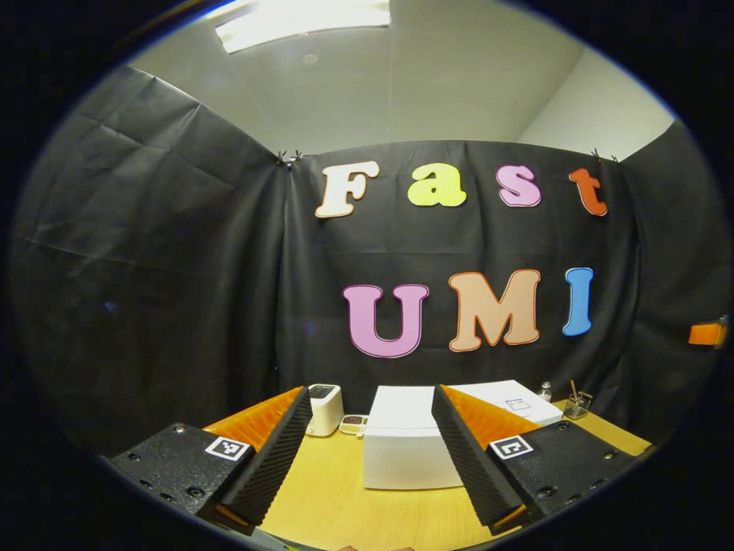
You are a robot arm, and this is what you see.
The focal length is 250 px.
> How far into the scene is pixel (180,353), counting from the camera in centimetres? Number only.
49.3
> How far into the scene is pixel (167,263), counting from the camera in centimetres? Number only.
49.4
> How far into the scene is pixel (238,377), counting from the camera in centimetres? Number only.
67.2
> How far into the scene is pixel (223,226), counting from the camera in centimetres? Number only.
70.6
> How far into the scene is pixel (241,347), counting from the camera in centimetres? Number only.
72.4
